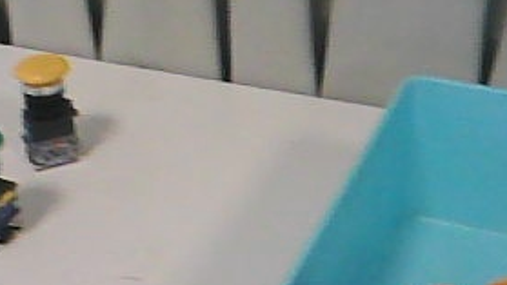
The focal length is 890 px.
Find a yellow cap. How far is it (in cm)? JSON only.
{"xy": [42, 69], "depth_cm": 62.8}
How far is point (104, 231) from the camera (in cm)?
60.1
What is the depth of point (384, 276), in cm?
53.8
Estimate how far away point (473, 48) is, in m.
0.665
